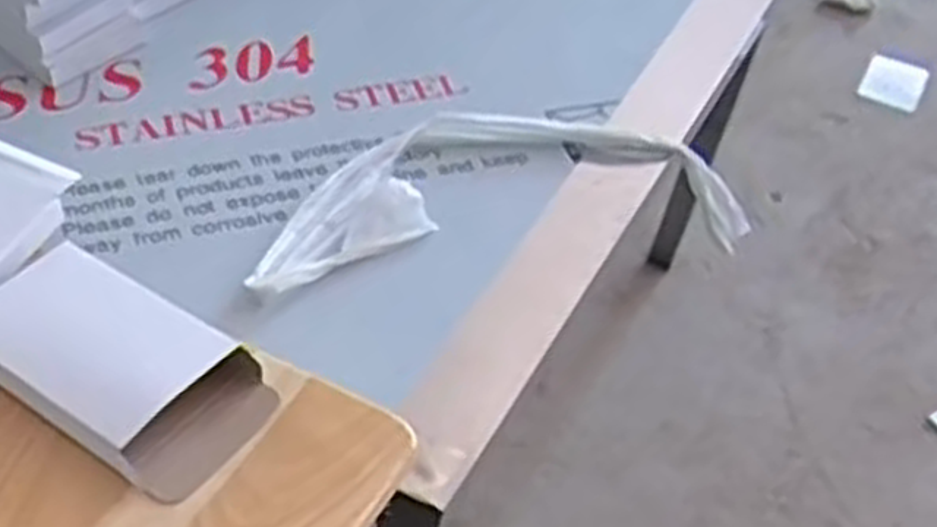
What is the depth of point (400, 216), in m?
0.736
